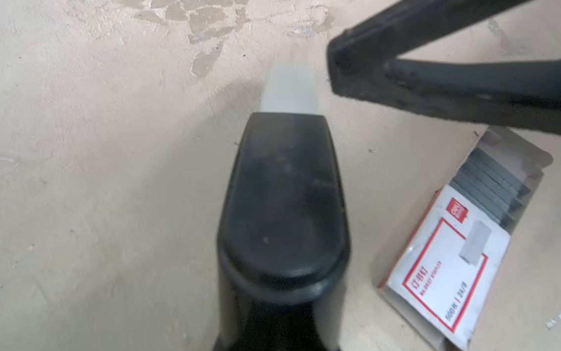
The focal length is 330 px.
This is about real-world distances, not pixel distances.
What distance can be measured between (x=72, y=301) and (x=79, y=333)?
0.042ft

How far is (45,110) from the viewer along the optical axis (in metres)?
0.181

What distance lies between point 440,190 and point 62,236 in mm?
193

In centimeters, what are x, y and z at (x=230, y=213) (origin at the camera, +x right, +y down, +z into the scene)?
(-1.0, 0.7, 6.9)

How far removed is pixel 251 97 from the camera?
20.6cm

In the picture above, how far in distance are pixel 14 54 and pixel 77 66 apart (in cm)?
3.9

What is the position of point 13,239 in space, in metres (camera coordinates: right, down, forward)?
(-0.122, 0.026, 0.155)

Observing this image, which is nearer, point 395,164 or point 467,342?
point 467,342

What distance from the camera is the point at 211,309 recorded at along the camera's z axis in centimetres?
15.6

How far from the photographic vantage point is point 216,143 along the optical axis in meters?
0.189

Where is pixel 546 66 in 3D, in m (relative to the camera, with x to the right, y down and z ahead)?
(0.070, -0.027, 0.086)

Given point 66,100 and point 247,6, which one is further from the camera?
point 247,6

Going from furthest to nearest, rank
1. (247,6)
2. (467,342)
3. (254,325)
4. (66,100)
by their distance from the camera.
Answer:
(247,6)
(66,100)
(467,342)
(254,325)

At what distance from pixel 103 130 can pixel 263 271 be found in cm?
15.9

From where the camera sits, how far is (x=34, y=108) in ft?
0.593

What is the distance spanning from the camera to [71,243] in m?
0.158

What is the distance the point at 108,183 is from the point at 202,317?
0.255 ft

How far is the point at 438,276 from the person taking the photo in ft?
0.541

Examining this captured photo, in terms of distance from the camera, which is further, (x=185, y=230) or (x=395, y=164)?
(x=395, y=164)

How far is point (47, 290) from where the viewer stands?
149mm

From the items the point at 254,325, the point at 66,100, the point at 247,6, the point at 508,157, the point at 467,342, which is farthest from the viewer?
the point at 247,6

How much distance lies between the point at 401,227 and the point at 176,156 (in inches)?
5.01

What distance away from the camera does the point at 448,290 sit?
0.163m
